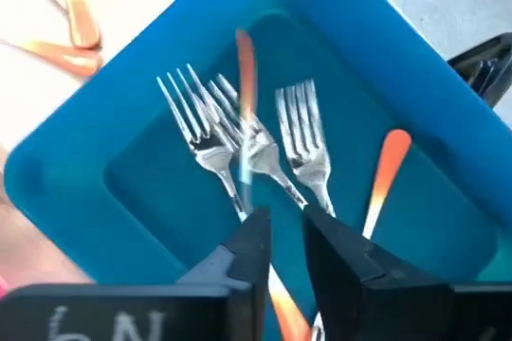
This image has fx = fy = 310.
left or right from the gripper to the orange-handled fork at column 244, row 114 - left
fingertip advance needed to reach the orange-handled fork at column 244, row 114 - 11.1 cm
Up/down to aim the gripper at the orange-handled fork at column 244, row 114 (camera frame) - up
